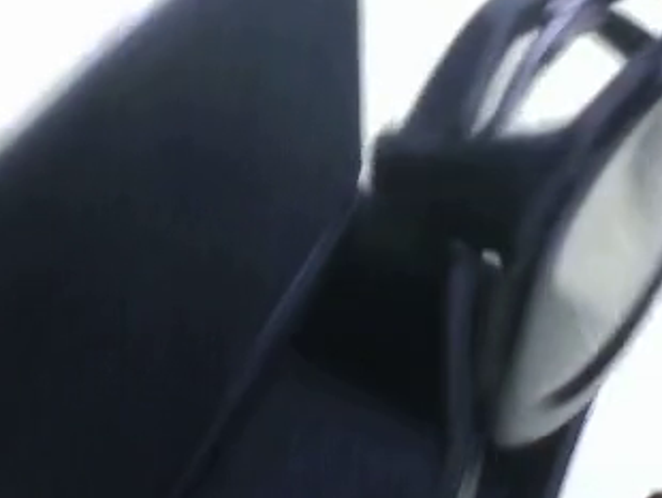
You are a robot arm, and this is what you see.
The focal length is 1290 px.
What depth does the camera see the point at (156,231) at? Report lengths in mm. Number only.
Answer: 186
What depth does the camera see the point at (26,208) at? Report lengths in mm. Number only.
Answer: 151
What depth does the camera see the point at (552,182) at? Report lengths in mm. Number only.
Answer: 141
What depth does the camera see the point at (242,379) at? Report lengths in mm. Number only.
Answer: 236
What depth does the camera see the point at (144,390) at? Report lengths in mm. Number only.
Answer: 193
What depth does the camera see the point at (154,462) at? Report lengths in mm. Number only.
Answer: 204
